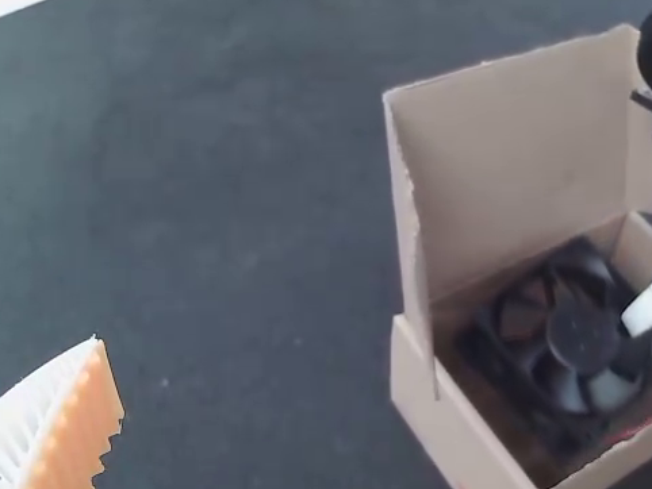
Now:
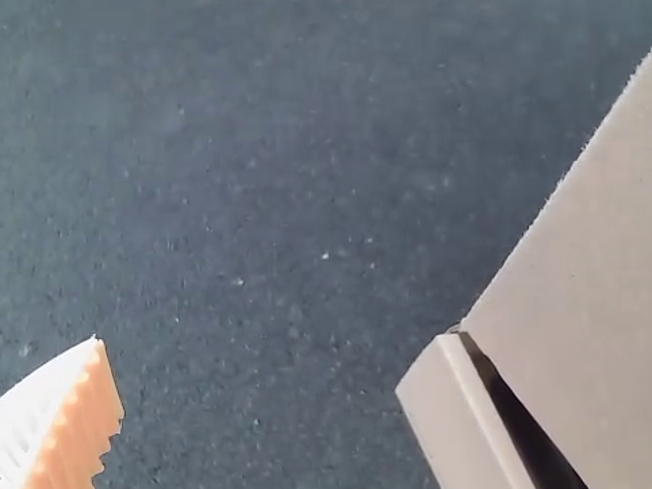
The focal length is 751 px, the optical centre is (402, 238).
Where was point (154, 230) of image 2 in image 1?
[245, 318]
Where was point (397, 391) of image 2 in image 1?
[391, 398]
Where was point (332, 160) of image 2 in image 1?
[348, 277]
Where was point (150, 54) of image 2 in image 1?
[233, 225]
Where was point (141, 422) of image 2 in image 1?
[240, 416]
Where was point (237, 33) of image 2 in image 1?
[285, 212]
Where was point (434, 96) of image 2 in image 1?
hidden
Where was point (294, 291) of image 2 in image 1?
[329, 345]
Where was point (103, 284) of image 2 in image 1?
[215, 346]
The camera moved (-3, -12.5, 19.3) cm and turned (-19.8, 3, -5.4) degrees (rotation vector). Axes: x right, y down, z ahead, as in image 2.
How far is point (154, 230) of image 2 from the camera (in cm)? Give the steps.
Same point in image 1: (245, 318)
Lens distortion: too large to triangulate
Depth by eye ≈ 28.4 cm
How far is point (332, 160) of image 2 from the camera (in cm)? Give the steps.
Same point in image 1: (348, 277)
Lens distortion: small
Corrected for the turn = (348, 277) rotated by (19.8, -3, 5.4) degrees = (314, 3)
Disparity in y = 3 − 160 = -157 px
Pixels from centre = 3 − 238 = -235 px
Depth = (focal length × move down − pixels from centre × move ahead) ÷ disparity = (751 × (-12.5) − (-235) × 19.3) ÷ (-157) = (-9387.5 − (-4535.5)) ÷ (-157) = -4852 ÷ (-157) = 30.9 cm
